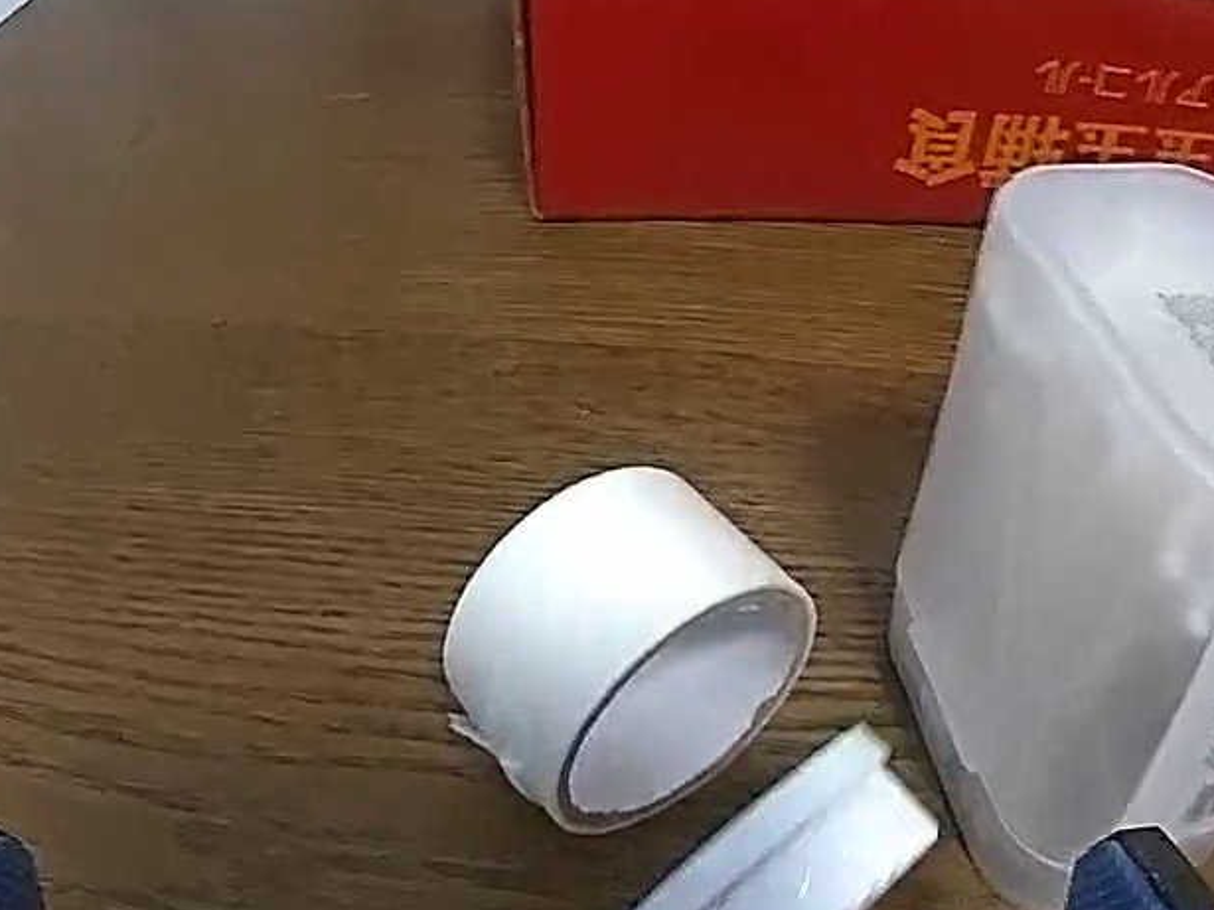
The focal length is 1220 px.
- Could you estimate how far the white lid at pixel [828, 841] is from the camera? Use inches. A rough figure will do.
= 5
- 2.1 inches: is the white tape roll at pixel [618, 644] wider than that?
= No
